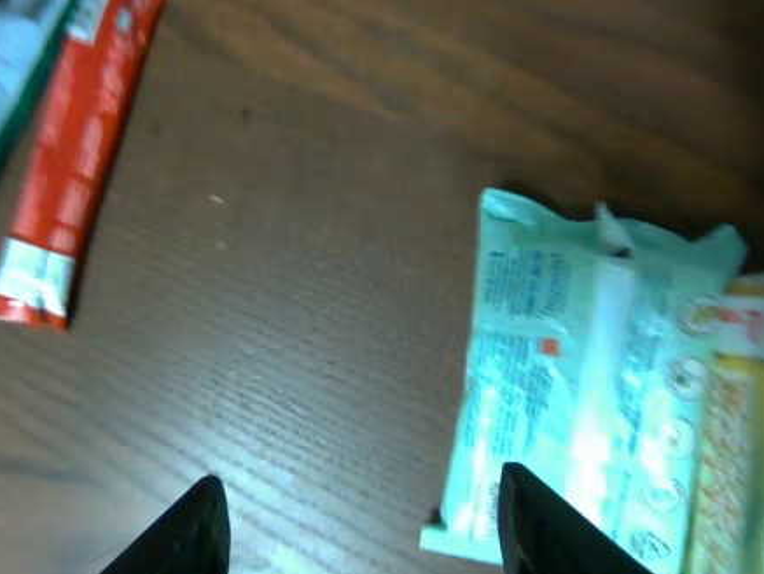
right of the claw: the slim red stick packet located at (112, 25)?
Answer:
No.
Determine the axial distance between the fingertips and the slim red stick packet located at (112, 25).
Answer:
Around 17.5 centimetres forward.
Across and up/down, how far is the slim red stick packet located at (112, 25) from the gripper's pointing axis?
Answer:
Go 9.4 centimetres left and 8.1 centimetres up.
